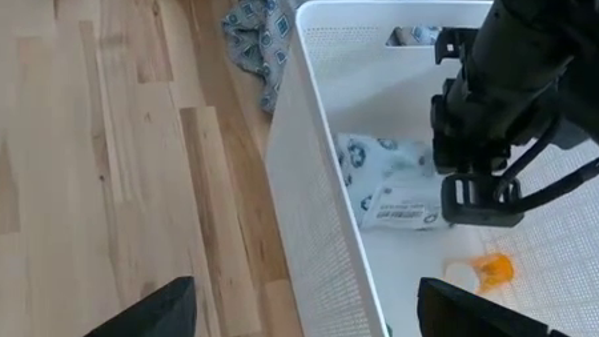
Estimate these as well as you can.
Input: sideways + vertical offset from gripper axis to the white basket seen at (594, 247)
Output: right: 30.6cm / down: 11.8cm
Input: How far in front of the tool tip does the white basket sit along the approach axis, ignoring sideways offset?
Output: around 29.2cm
